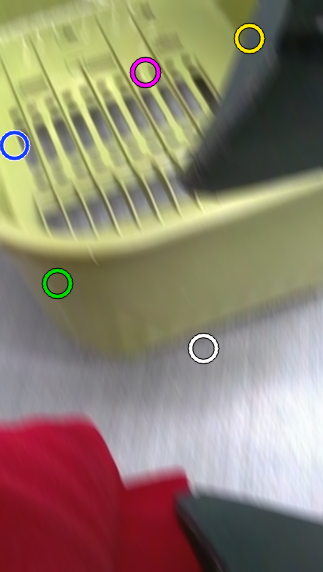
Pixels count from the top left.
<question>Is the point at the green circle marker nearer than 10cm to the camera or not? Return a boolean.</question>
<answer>False</answer>
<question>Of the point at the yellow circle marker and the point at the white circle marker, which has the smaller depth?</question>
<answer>The point at the yellow circle marker.</answer>
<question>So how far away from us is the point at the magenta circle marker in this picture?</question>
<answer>Around 47.0cm.</answer>
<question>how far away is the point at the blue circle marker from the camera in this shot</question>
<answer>Around 43.0cm.</answer>
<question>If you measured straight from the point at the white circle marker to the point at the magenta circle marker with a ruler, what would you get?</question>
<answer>Around 26.0cm.</answer>
